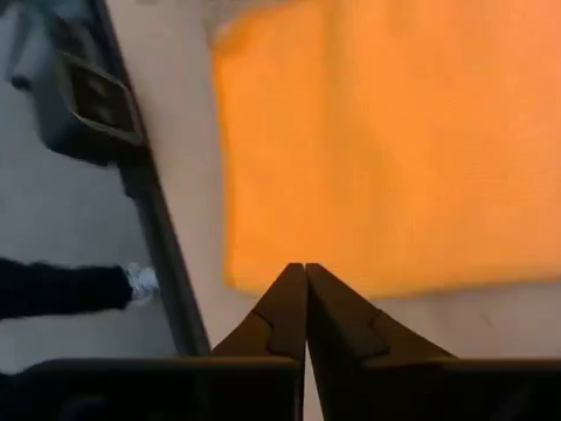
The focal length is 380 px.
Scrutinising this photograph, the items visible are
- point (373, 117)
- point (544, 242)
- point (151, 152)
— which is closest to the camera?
point (544, 242)

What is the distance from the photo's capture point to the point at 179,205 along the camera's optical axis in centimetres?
21.2

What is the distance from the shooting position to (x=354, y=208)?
174 mm

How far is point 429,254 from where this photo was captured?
0.522 feet

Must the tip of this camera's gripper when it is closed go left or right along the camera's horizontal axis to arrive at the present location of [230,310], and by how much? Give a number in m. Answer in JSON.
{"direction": "left", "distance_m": 0.034}

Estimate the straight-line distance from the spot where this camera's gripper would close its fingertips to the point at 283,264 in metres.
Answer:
0.07

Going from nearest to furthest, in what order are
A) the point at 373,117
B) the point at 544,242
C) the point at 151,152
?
the point at 544,242 → the point at 373,117 → the point at 151,152

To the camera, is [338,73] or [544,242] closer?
[544,242]

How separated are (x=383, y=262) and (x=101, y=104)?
16.5 centimetres

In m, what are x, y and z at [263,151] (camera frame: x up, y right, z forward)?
(0.031, -0.009, 0.196)

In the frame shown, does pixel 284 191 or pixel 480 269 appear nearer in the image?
pixel 480 269

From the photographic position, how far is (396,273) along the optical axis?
0.16 metres

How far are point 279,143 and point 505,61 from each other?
0.10 metres

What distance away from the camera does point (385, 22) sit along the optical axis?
0.18 m

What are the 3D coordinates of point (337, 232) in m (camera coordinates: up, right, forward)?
(-0.010, 0.026, 0.176)

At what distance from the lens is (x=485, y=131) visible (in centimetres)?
15.8

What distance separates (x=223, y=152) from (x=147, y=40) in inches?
3.99

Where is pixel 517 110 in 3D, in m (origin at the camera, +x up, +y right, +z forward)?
(0.041, 0.096, 0.154)

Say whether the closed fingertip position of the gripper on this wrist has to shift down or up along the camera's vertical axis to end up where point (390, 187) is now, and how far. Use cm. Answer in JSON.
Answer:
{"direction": "up", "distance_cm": 2.9}

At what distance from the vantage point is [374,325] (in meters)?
0.07

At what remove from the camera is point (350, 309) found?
7.6 centimetres

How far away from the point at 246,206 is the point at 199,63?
0.09 m

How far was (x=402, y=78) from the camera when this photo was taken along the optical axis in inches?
6.86

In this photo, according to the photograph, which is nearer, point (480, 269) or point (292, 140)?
point (480, 269)

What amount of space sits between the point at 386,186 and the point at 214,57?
0.12 meters

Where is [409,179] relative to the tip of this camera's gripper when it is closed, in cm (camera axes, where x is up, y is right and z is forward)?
(3.3, 4.8, 5.8)

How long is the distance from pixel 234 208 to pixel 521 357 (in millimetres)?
139
